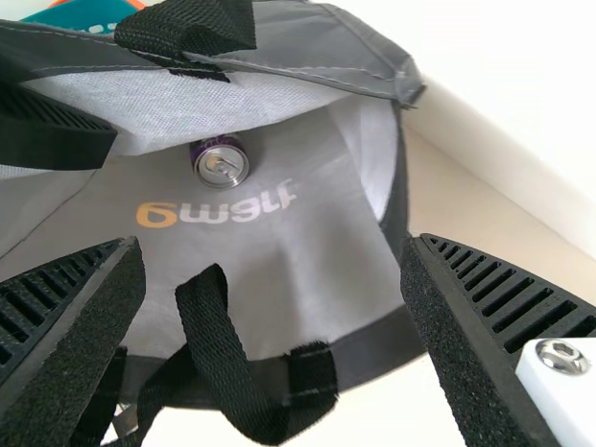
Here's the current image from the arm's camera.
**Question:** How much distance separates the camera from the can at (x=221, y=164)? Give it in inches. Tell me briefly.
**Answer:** The depth of the can at (x=221, y=164) is 15.1 inches.

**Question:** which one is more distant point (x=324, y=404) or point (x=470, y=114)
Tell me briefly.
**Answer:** Of point (x=324, y=404) and point (x=470, y=114), the more distant from the viewpoint is point (x=470, y=114).

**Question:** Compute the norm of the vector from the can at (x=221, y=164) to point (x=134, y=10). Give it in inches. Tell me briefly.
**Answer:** The can at (x=221, y=164) and point (x=134, y=10) are 17.6 inches apart.

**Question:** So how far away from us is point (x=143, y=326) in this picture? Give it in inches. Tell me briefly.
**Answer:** The range from the camera to point (x=143, y=326) is 8.9 inches.

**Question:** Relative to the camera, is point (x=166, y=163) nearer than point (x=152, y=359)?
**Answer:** no

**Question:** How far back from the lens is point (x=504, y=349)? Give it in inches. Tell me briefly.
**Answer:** The estimated depth of point (x=504, y=349) from the camera is 2.7 inches.

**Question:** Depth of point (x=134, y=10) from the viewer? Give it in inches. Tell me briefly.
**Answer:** Along the camera's viewing axis, point (x=134, y=10) is 25.2 inches out.

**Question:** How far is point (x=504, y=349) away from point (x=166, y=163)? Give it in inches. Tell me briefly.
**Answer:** Point (x=504, y=349) and point (x=166, y=163) are 15.6 inches apart.

